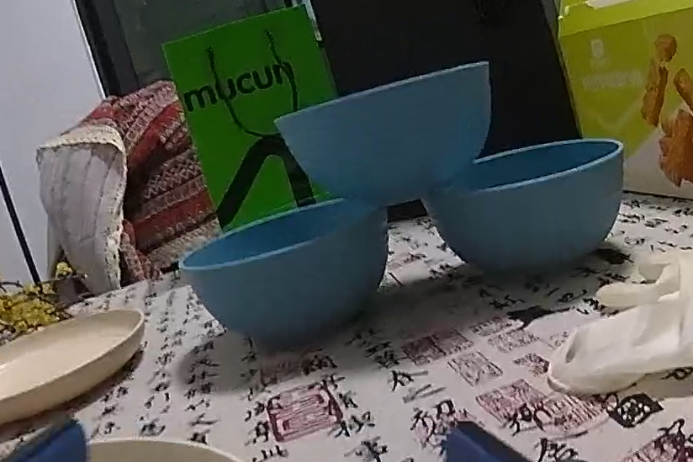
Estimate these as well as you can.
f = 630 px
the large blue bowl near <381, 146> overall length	13 centimetres
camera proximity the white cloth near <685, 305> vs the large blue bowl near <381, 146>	the white cloth
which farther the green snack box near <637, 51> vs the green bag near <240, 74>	the green bag
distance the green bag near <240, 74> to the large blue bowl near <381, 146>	38 centimetres
